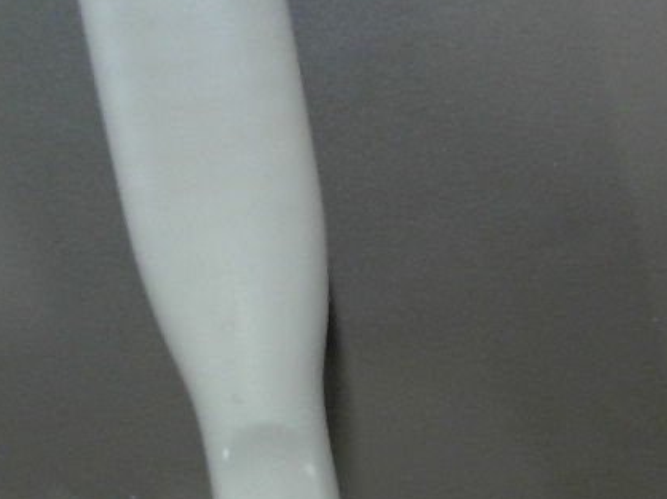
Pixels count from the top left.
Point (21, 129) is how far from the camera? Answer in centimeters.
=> 19.8 cm.
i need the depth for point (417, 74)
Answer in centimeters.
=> Roughly 20.1 cm from the viewpoint.
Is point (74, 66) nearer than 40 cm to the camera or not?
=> Yes
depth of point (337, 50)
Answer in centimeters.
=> The camera is 20.0 cm from point (337, 50).
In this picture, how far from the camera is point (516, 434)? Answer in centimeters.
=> Depth: 20.2 cm.
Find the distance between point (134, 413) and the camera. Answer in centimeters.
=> Maybe 19.9 cm.
